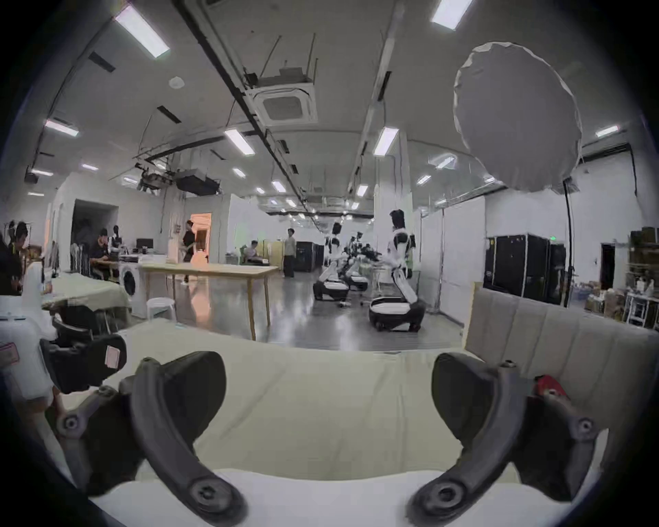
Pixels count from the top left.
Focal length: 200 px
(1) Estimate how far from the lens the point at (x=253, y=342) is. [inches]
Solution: Looks like 36.9 inches.
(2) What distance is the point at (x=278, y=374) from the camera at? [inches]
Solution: Around 26.7 inches.
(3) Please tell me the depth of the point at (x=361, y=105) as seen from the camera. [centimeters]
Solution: 412.9 centimeters or so.
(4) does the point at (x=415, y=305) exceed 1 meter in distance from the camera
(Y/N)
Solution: Y.
